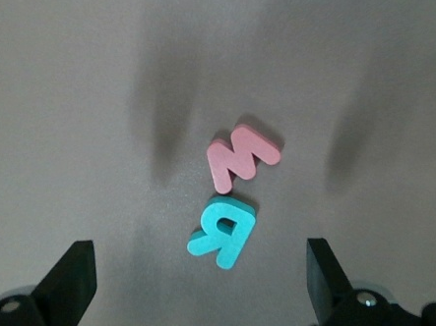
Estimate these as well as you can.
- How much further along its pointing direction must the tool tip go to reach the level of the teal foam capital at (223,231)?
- Around 2.4cm
